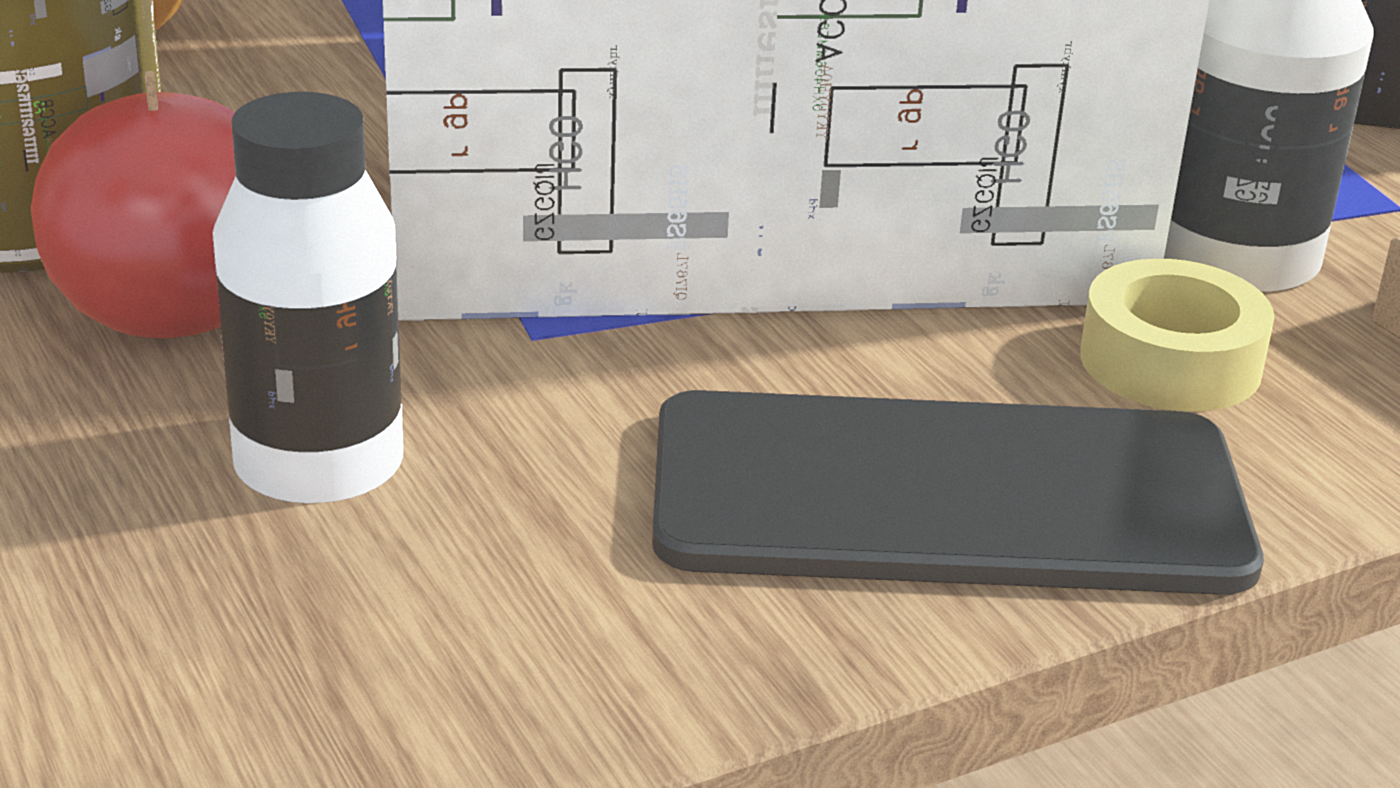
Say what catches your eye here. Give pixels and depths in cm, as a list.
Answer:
- phone (950, 493): 54.3 cm

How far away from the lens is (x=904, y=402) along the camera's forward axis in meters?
0.58

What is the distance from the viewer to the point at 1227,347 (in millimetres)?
586

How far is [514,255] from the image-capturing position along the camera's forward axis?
0.61m

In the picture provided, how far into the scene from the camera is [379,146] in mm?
706

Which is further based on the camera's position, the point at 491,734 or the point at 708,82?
the point at 708,82

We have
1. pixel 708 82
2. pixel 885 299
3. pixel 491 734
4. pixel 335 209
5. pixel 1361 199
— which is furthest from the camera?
pixel 1361 199

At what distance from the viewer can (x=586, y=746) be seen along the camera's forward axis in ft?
1.55

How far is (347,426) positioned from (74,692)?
9.3 cm

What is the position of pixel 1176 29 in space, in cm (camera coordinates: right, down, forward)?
(12.8, -9.8, 59.2)

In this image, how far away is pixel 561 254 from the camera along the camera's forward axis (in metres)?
0.61

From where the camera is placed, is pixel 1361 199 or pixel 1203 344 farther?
pixel 1361 199

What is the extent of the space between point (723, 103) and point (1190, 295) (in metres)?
0.14

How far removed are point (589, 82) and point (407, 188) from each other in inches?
2.25

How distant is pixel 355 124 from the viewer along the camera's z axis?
1.668 ft

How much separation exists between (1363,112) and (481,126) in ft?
1.07

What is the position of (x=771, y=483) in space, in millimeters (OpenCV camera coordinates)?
(18, 22, 543)

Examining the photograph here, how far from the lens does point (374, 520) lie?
537 mm
